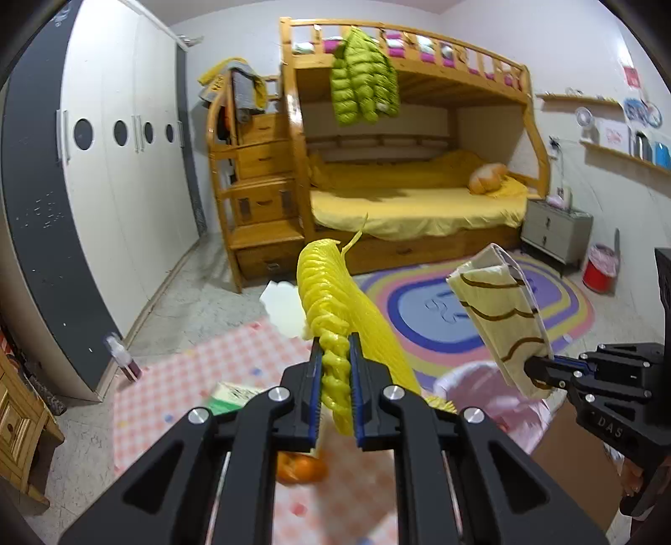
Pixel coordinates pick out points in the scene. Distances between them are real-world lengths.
Distance from pixel (521, 112) to pixel (327, 77)? Reply in plain English.

That's roughly 1.70m.

What's the camera depth reading for pixel (388, 445)? Reply in plain English.

About 0.06m.

What depth would a depth sensor at the camera report for pixel (521, 112)? Reply in plain English.

1.43m or so.

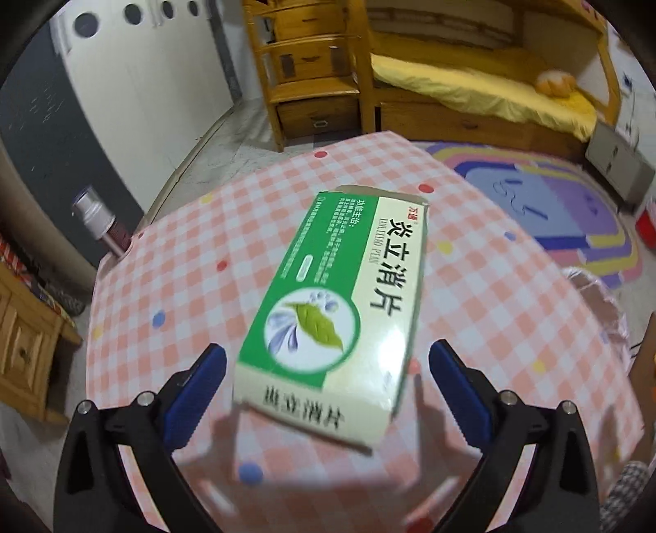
Distance from pixel (324, 304) to pixel (526, 254)? Reply in plain English.

That's roughly 0.17m.

What's the camera depth reading for pixel (350, 382)? Reply in plain English.

About 0.11m.

What depth would a depth sensor at the camera report for pixel (324, 304)? Reply in plain English.

0.13m or so.

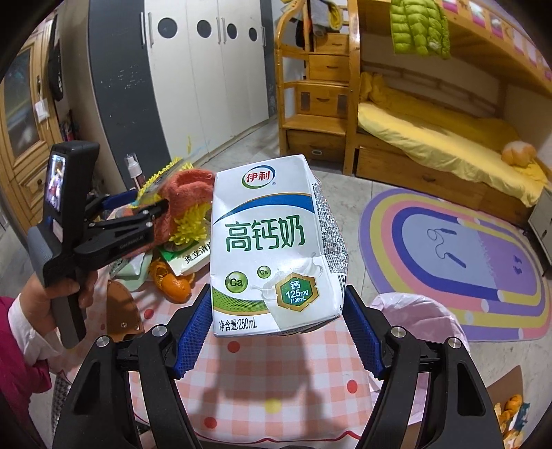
Distance from pixel (106, 246) to pixel (311, 166)? Reply in plain English.

That's roughly 1.39m.

What's the camera depth reading for pixel (192, 312)? Reply in plain English.

About 0.09m.

What depth would a depth sensor at the camera report for pixel (311, 166)? Reply in plain English.

1.39m or so.

